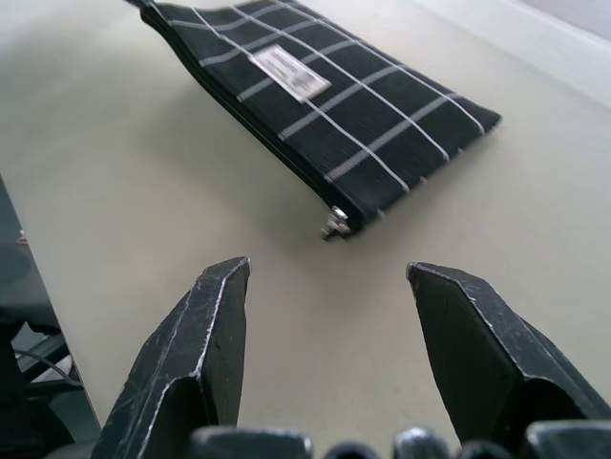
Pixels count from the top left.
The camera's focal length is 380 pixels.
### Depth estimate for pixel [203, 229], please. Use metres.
around 0.221 metres

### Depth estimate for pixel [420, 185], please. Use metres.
around 0.200 metres

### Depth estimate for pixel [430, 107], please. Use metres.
around 0.228 metres

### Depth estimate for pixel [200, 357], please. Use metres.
around 0.059 metres

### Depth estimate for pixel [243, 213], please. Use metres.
around 0.223 metres

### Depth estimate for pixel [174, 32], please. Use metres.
around 0.249 metres

